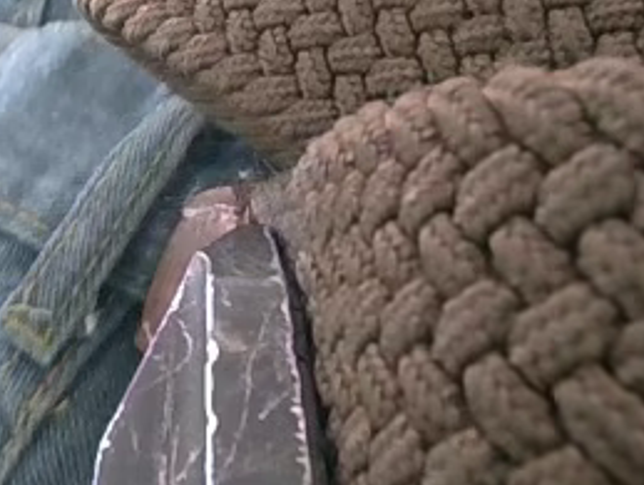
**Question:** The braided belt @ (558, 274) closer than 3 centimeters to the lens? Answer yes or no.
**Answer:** No.

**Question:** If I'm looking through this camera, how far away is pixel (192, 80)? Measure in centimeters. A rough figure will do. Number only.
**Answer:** 11

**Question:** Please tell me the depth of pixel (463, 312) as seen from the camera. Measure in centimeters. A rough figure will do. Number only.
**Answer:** 7

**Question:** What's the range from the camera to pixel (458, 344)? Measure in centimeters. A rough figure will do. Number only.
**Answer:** 6

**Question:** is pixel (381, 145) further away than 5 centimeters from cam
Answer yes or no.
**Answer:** Yes.

